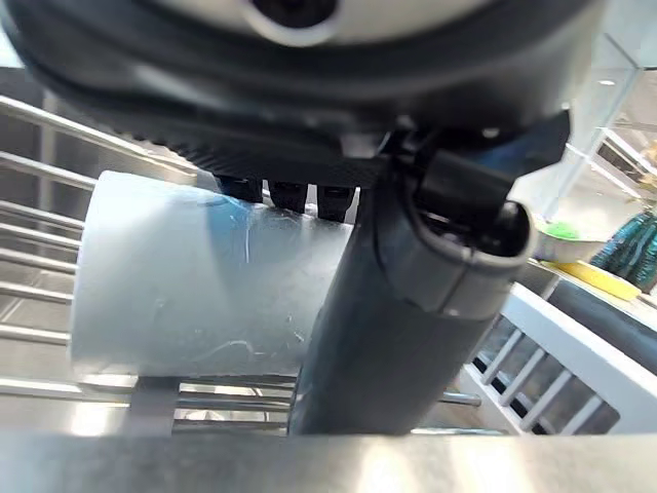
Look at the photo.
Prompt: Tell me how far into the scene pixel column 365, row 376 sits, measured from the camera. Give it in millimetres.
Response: 70 mm

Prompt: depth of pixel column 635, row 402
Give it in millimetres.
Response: 160 mm

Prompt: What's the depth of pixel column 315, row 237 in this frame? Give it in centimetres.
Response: 11.8 cm

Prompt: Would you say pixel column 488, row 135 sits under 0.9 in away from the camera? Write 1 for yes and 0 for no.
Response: 0

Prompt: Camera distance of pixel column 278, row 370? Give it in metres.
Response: 0.115 m

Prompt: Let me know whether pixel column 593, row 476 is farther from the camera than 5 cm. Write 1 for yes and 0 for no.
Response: 1

